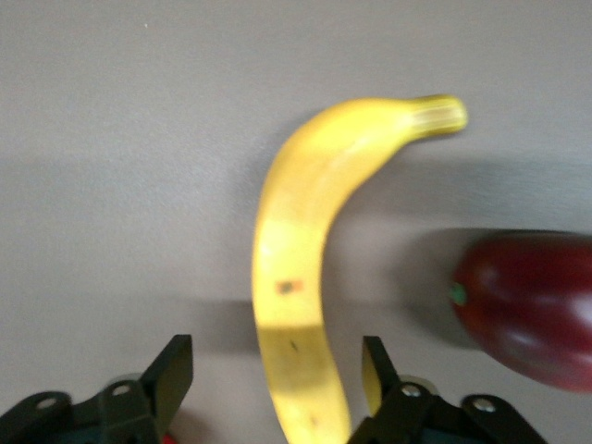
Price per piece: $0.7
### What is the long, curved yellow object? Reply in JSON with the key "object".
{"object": "banana"}

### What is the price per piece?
$0.7 per piece

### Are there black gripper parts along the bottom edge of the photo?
Yes, black gripper parts show at the bottom edge.

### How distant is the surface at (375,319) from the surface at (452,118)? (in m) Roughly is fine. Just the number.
0.11

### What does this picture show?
A yellow banana and a shiny dark red, rounded object lie on a grey surface, with black gripper jaws at the bottom.

